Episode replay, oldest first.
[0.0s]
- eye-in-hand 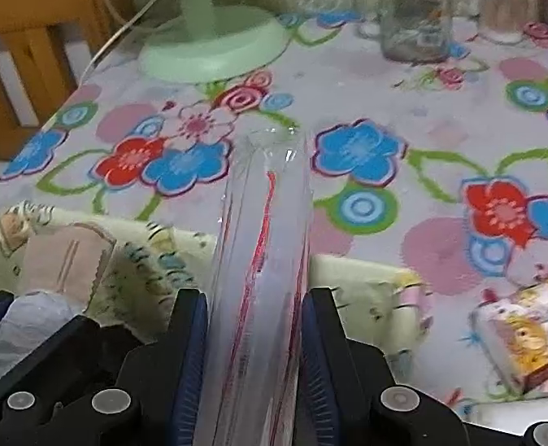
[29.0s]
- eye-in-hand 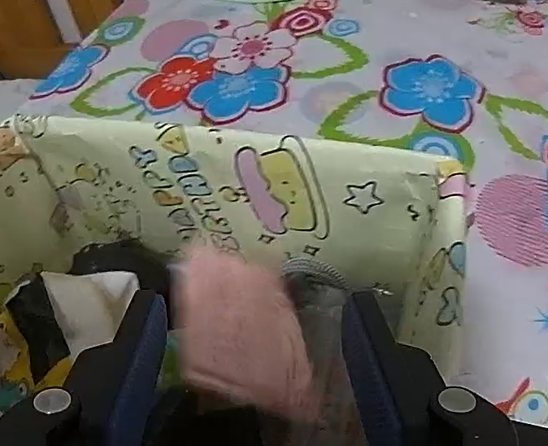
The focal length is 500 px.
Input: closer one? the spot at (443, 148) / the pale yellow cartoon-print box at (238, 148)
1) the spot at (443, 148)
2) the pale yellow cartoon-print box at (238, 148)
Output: 2
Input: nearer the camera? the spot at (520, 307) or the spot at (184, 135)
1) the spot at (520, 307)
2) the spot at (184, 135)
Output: 2
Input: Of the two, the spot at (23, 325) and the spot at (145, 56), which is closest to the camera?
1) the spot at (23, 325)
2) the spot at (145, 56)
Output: 1
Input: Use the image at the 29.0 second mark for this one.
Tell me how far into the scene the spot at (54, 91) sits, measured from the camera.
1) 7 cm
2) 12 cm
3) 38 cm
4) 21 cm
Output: 3
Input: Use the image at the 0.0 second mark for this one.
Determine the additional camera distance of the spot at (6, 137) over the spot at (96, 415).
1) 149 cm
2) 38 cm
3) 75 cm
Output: 3
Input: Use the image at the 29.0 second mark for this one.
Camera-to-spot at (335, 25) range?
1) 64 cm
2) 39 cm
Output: 2
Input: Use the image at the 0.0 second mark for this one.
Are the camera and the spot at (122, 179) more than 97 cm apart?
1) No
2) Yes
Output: 1
